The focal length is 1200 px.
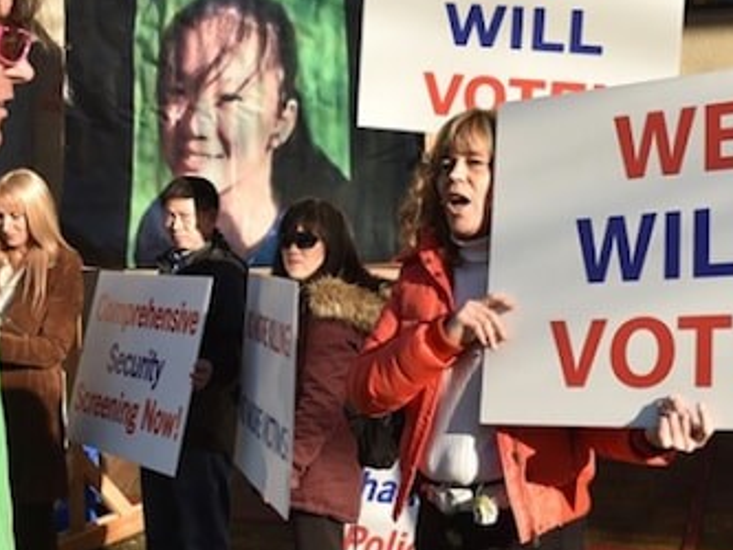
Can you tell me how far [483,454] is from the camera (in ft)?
8.85

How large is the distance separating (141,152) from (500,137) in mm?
4752

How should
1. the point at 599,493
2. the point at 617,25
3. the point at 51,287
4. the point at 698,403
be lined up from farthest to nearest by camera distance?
the point at 599,493 → the point at 51,287 → the point at 617,25 → the point at 698,403

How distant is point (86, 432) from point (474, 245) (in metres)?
2.68

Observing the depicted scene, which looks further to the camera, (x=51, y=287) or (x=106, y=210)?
(x=106, y=210)

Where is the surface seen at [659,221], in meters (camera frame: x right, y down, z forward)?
(0.63, -0.12, 2.55)

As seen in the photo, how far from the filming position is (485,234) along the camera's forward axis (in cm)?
285

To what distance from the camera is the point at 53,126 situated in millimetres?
7949

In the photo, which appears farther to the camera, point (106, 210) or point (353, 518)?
point (106, 210)

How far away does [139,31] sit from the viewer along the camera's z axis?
725 cm

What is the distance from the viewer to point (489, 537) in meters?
2.65

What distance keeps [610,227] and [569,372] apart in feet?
1.08

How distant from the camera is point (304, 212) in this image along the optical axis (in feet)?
14.2

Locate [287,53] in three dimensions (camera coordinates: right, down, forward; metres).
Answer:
(-0.44, -1.24, 6.81)

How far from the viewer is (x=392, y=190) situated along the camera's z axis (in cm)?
658

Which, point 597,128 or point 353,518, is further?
point 353,518

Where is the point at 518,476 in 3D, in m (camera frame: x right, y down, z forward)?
(0.34, 0.44, 2.63)

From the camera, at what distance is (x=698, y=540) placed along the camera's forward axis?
240 inches

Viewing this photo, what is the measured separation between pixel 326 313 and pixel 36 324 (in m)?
1.18

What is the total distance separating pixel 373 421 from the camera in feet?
11.4

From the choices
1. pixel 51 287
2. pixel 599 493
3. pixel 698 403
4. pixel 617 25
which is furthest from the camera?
pixel 599 493

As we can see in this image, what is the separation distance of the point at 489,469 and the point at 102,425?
103 inches

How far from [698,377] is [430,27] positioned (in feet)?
6.06
